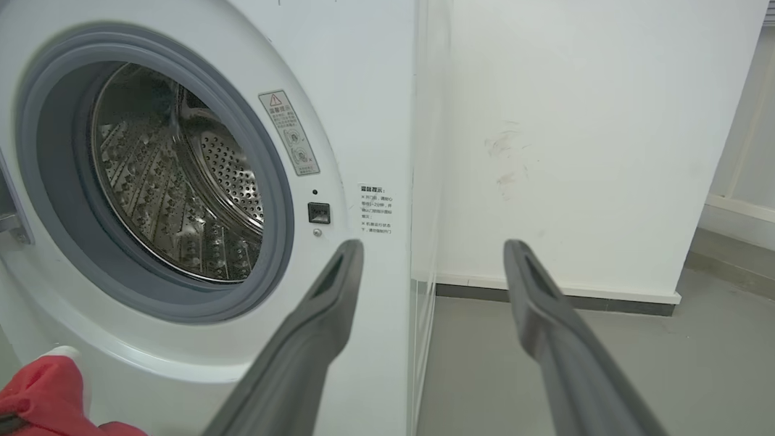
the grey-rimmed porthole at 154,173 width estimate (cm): 33.7
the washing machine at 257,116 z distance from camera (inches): 13.5
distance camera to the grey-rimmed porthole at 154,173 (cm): 69.2
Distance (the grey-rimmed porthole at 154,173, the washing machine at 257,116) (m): 0.513
